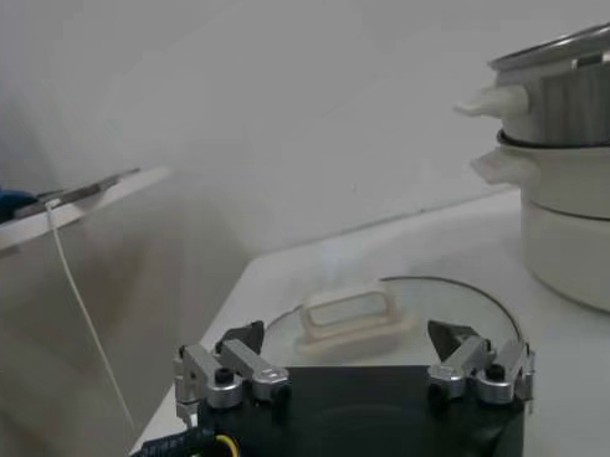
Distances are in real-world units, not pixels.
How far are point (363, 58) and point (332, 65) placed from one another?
0.164 feet

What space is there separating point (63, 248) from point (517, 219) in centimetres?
81.3

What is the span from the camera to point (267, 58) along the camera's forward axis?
2.167 ft

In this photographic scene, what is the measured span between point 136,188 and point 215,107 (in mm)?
217

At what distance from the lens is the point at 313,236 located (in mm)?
749

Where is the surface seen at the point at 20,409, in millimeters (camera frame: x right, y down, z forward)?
(-662, 421, 974)

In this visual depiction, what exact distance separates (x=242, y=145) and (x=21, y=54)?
1.314 feet

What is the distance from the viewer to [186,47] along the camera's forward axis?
0.671m

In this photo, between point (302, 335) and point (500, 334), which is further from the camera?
point (302, 335)

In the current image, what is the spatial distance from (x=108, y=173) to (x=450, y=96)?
0.610 m

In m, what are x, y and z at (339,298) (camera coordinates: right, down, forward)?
(0.031, 0.061, 0.356)

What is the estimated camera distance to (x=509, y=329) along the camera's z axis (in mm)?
348

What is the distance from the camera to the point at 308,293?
542 mm

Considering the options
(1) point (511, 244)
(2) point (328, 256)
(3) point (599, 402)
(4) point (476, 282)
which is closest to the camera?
(3) point (599, 402)

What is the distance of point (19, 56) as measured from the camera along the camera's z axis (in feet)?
2.335

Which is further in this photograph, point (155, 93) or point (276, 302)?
point (155, 93)

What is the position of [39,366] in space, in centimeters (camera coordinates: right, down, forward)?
(-58.9, 30.7, 92.6)

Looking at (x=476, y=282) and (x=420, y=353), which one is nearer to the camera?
(x=420, y=353)

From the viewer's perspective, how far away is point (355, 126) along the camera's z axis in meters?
0.677

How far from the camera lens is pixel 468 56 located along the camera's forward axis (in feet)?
2.038

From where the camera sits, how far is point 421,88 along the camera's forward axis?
0.646m

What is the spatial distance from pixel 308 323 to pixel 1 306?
81.6cm

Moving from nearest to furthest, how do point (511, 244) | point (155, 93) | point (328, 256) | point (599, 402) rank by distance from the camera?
point (599, 402) < point (511, 244) < point (328, 256) < point (155, 93)
